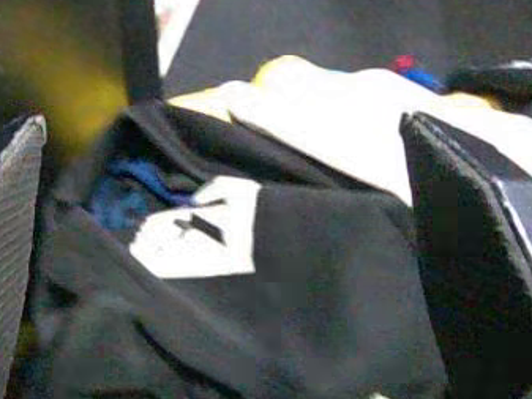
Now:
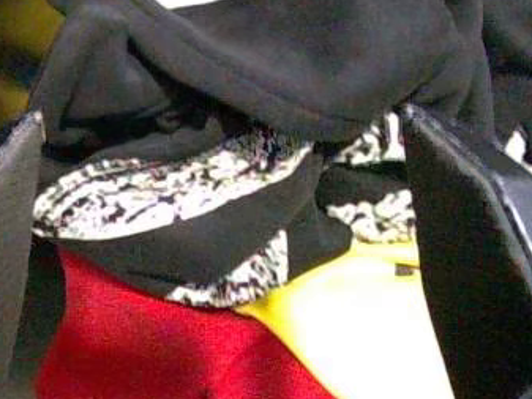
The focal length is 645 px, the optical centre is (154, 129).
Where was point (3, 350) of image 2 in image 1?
on the gripper
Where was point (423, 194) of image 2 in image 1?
on the gripper
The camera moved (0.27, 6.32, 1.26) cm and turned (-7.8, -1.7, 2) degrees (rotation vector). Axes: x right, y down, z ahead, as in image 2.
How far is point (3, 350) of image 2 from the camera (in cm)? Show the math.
Same point in image 1: it moves with the camera, so can't triangulate
Depth by eye ~ 8.4 cm
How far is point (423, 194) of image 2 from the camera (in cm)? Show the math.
Same point in image 1: it moves with the camera, so can't triangulate
Depth by eye ~ 9.9 cm
